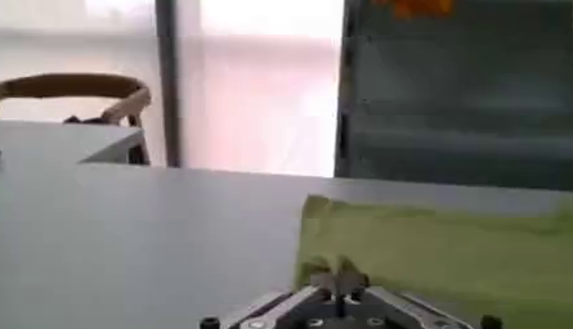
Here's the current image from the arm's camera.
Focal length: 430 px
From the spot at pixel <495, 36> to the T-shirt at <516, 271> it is 1.16 m.
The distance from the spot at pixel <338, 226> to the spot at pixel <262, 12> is 1.34 m.
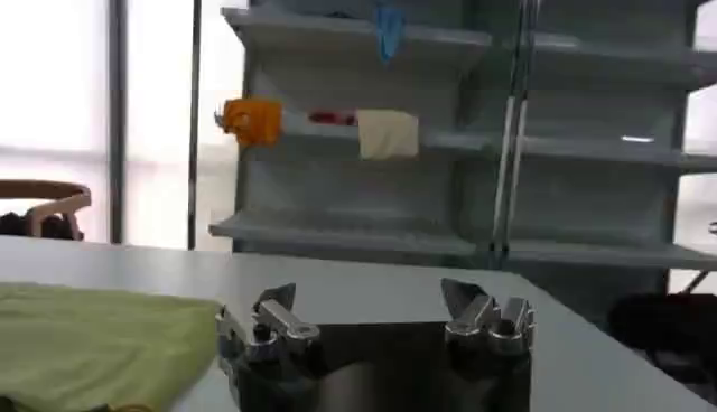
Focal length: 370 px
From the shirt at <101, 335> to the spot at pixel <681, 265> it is 1.68 m.
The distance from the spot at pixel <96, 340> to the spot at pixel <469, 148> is 1.14 m.
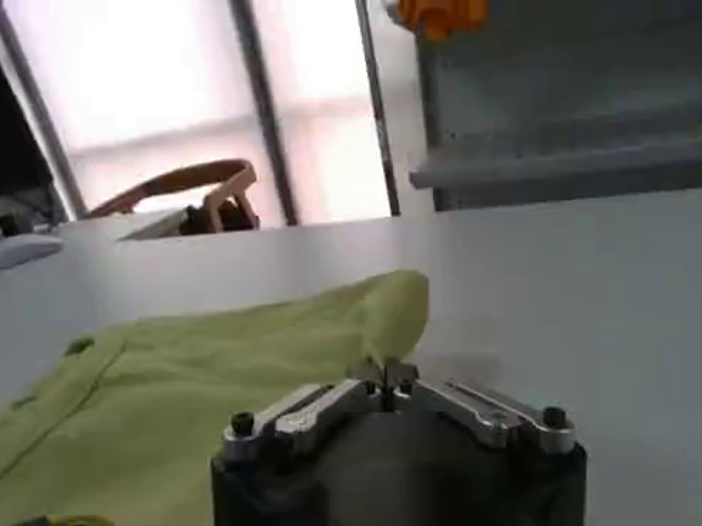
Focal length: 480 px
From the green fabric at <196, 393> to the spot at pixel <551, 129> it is 1.22 m.
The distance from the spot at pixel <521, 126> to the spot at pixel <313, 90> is 0.79 m.
